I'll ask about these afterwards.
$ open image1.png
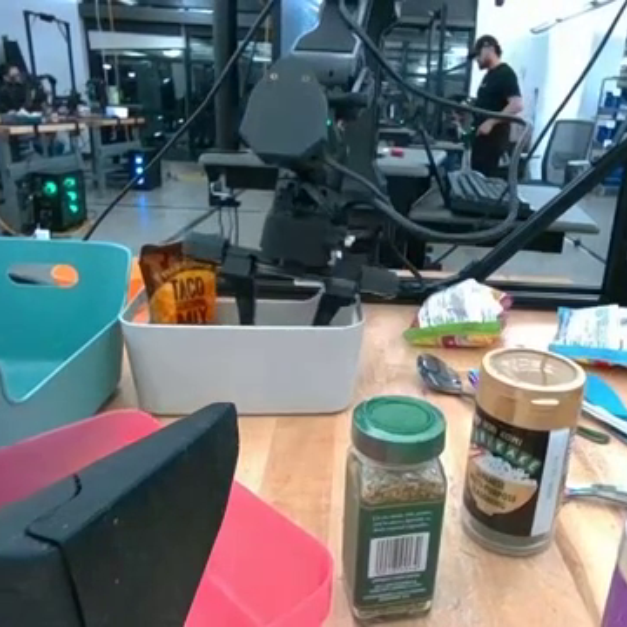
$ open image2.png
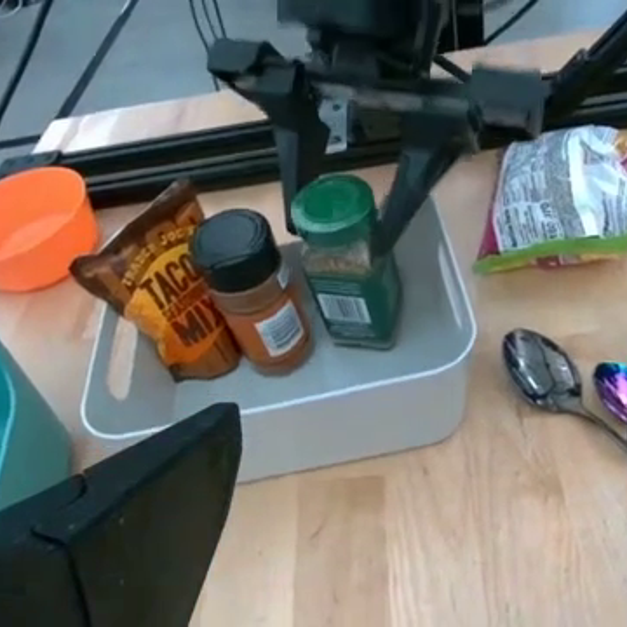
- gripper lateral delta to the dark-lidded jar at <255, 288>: left: 0.076 m
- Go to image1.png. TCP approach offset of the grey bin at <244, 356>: 0.304 m
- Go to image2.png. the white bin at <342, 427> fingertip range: 0.180 m
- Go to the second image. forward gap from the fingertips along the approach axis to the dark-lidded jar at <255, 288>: 0.188 m
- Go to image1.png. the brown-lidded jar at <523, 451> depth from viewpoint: 0.304 m
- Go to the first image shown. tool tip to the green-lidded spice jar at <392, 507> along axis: 0.115 m
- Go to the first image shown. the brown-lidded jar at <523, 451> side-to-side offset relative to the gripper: right: 0.067 m
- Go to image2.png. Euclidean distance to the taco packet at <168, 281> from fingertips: 0.238 m
